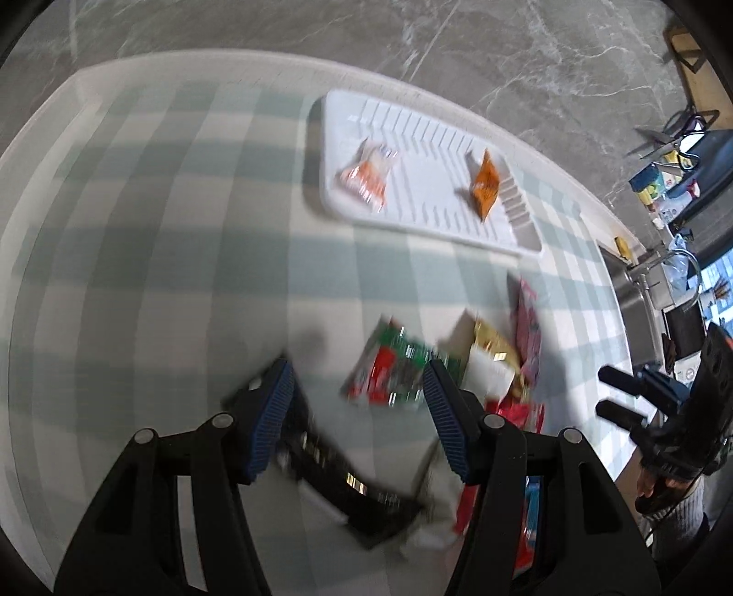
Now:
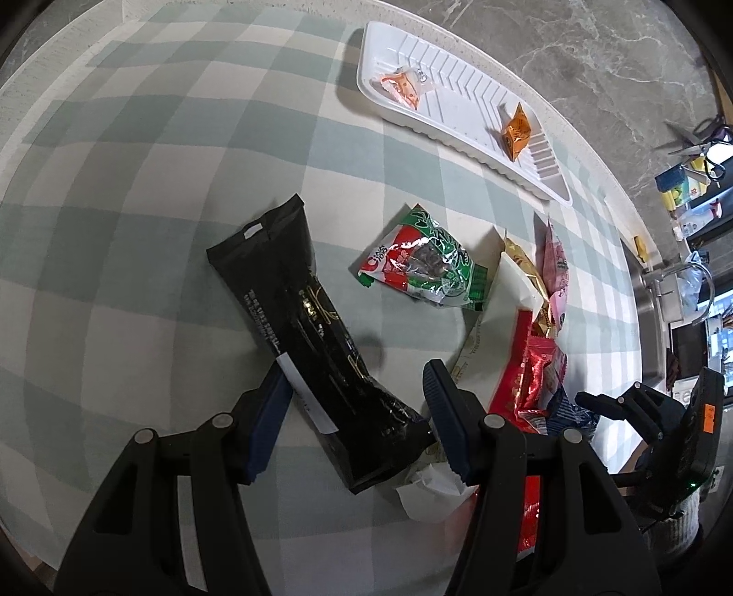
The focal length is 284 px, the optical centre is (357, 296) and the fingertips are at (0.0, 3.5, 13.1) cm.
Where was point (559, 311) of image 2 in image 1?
[533, 373]
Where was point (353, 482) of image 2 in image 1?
[365, 540]
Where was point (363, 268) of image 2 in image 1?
[351, 392]
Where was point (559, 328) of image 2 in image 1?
[534, 384]
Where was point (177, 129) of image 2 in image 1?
[161, 270]
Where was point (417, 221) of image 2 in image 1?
[392, 340]
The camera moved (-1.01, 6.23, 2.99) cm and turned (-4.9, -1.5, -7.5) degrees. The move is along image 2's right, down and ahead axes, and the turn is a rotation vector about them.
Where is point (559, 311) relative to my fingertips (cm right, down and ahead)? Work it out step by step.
Match in image 1: (533, 373)
Lens distortion: too large to triangulate
Depth ≈ 20.0 cm
Right of the camera ≈ 17.4 cm
Down from the camera ≈ 1.3 cm
From the fingertips = (right, down, depth) - fingertips = (17.4, 1.3, 20.0) - (0.0, 3.5, 13.1) = (17.4, -2.2, 6.9) cm
Would the fingertips close on that exact spot? no
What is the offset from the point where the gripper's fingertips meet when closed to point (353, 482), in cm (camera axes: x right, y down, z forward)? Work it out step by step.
Match in image 1: (365, 540)
Lens distortion: too large to triangulate
Depth ≈ 12.1 cm
Right of the camera ≈ -0.2 cm
Down from the camera ≈ 9.3 cm
From the fingertips = (right, down, depth) - fingertips = (-0.2, 9.3, 12.1) - (0.0, 3.5, 13.1) = (-0.2, 5.8, -1.0) cm
Would the fingertips close on that exact spot? no
